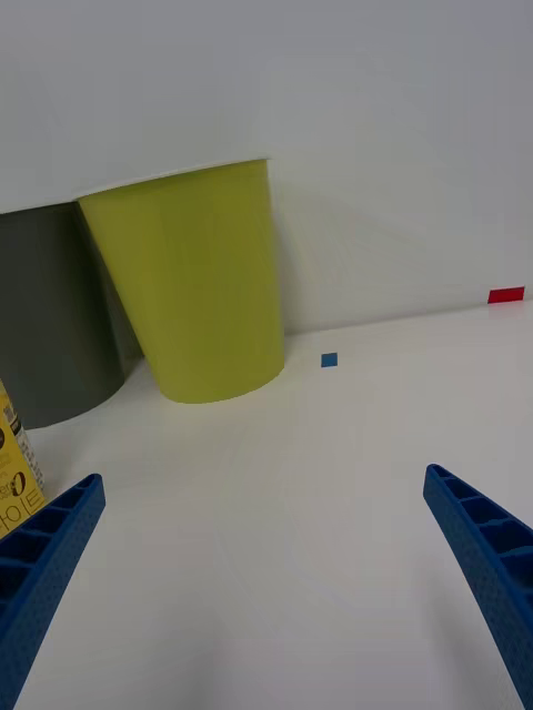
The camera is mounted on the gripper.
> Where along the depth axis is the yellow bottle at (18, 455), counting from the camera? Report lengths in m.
About 0.323 m from the camera.
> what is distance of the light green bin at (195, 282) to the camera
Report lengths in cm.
41.2 cm, roughly.
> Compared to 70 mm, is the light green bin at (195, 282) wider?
yes
